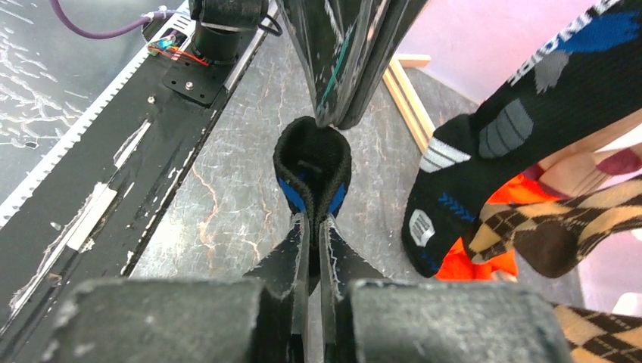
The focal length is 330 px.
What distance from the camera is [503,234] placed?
1.007ft

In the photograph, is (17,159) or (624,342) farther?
(17,159)

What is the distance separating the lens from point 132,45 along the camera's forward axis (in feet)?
1.470

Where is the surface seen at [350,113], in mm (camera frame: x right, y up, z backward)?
(14, 32, -152)

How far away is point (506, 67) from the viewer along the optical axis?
2.356 feet

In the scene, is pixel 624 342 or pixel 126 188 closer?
pixel 624 342

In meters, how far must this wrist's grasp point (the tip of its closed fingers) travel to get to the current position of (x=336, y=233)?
0.035

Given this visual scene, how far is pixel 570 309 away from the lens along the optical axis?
0.987 feet

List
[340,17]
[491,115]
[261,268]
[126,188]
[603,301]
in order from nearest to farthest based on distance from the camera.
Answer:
[261,268]
[340,17]
[491,115]
[126,188]
[603,301]

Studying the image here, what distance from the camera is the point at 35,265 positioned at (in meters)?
0.305

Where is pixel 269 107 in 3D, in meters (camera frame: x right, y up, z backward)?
(-0.077, 0.115, -0.498)

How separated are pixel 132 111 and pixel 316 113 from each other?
0.347 m

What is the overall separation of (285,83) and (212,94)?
4.97 inches

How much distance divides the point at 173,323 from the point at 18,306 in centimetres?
37.3

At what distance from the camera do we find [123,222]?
35.1 cm

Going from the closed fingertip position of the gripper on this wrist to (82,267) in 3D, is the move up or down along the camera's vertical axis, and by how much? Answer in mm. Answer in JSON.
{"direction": "down", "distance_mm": 67}

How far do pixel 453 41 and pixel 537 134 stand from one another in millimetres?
500

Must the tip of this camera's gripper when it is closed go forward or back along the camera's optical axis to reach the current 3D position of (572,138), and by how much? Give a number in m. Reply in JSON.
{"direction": "forward", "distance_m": 0.123}

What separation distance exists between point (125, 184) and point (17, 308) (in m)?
0.143

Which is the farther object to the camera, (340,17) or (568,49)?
(568,49)

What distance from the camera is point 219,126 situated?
1.474 ft

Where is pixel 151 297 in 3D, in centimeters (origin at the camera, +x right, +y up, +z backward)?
(-1.7, -1.2, -3.3)

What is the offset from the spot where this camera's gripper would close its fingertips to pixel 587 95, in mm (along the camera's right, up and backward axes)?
(214, 86, -107)

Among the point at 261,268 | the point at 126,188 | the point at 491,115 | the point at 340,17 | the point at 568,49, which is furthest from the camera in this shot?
the point at 126,188

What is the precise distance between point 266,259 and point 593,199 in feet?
0.902

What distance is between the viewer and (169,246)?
36.0cm

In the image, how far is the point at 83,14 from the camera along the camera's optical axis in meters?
0.438
